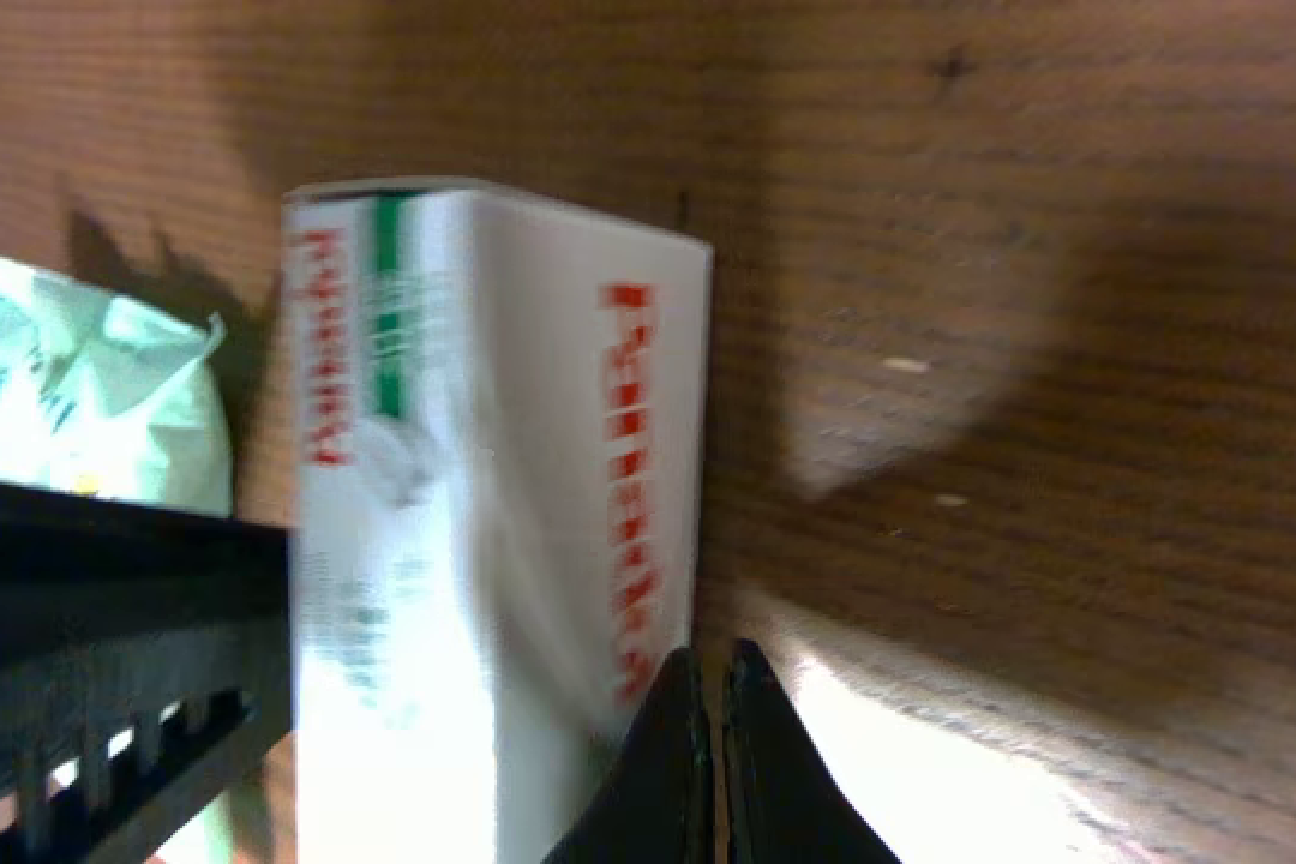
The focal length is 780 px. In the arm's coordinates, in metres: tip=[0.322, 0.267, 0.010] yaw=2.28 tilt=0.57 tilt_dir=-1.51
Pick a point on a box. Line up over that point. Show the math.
Box: pixel (498, 310)
Where the gripper would land: (760, 657)
Gap right in the picture ≈ -0.004 m
Gap up in the picture ≈ 0.047 m
Picture right, in the arm's axes = (cos(yaw), sin(yaw)) = (cos(2.28), sin(2.28)) = (-0.651, 0.759)
Picture up, in the arm's axes = (-sin(yaw), cos(yaw)) = (-0.759, -0.651)
Move = gap right × picture right + gap up × picture up = -0.004 × (-0.651, 0.759) + 0.047 × (-0.759, -0.651) = (-0.033, -0.034) m
New position = tip + move = (0.322, 0.267) + (-0.033, -0.034) = (0.289, 0.233) m
Distance to move = √((-0.033)² + (-0.034)²) = 0.047 m
Lined up to begin with (within 0.02 m)? 0.047 ≥ 0.02, so no
